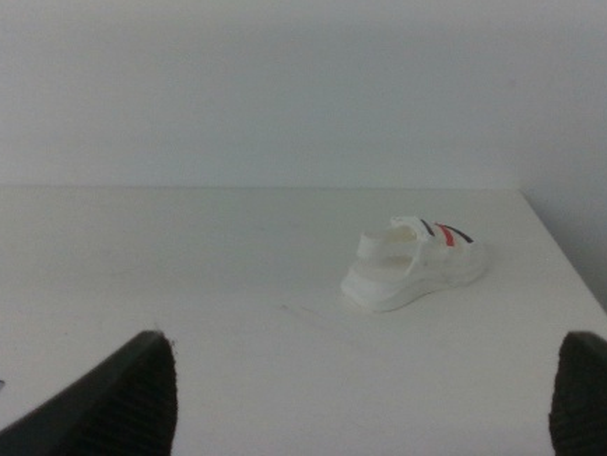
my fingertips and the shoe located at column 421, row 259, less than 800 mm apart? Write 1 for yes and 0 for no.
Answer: 1
